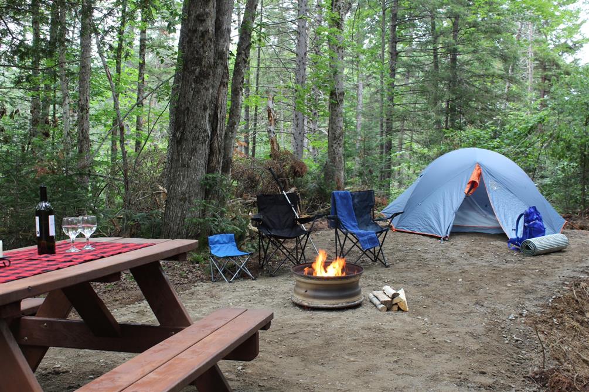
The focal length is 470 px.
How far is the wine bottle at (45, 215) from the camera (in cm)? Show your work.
Endpoints: (43, 185), (46, 254)
Physical size ≈ 32.1 cm
Size in pixels = √((46 - 43)² + (254 - 185)²) = 69 px
Distance from the camera = focal length · physical size / size in pixels = 470 · 32.1 / 69 = 218.7 cm
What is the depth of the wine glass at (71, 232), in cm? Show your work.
Endpoints: (71, 217), (71, 252)
Physical size ≈ 17.4 cm
Size in pixels = 252 - 217 = 35 px
Distance from the camera = focal length · physical size / size in pixels = 470 · 17.4 / 35 = 233.7 cm
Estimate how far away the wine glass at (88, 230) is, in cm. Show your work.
Endpoints: (88, 215), (90, 250)
Physical size ≈ 17.4 cm
Size in pixels = √((90 - 88)² + (250 - 215)²) = 35 px
Distance from the camera = focal length · physical size / size in pixels = 470 · 17.4 / 35 = 233.7 cm
